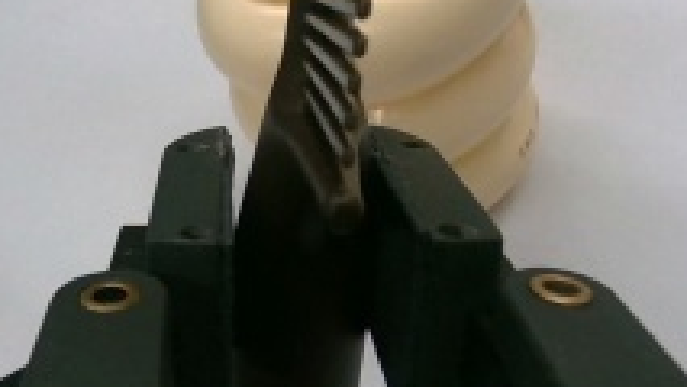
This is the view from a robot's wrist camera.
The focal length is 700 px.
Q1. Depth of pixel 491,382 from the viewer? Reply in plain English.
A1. The camera sees pixel 491,382 at a depth of 8.0 centimeters.

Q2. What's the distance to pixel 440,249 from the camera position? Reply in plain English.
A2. In camera coordinates, pixel 440,249 has a depth of 7.9 centimeters.

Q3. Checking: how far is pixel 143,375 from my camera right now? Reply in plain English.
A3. The image puts pixel 143,375 at a depth of 6.2 centimeters.

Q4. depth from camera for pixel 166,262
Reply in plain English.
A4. From the viewpoint of this photo, pixel 166,262 is 7.9 centimeters away.

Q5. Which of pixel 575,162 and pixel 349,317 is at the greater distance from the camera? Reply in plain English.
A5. Looking at pixel 575,162 and pixel 349,317, the one further back is pixel 575,162.

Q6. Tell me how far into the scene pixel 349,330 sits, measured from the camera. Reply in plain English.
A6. From the lens, pixel 349,330 is about 9.5 centimeters away.

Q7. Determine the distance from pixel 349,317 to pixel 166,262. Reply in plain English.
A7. The distance separating pixel 349,317 and pixel 166,262 is roughly 2.7 centimeters.

